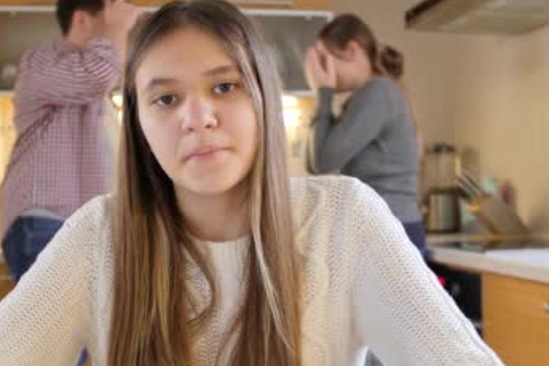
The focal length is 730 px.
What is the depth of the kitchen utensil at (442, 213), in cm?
298.6
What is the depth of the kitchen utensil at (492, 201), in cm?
264.4
